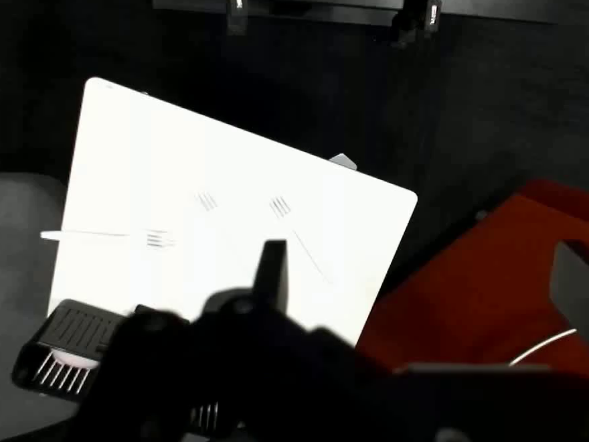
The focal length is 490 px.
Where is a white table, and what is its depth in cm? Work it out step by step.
Position in the image: (122, 162)
Edge pixels: (67, 193), (372, 303)
Size in the image = √((372 - 67)² + (303 - 193)²) = 324 px
Physical size ≈ 44.2 cm
Distance = focal length × physical size / size in the image = 490 × 44.2 / 324 = 66.8 cm
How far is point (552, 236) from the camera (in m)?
1.250
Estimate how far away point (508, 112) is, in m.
1.632
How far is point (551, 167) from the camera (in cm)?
171.8
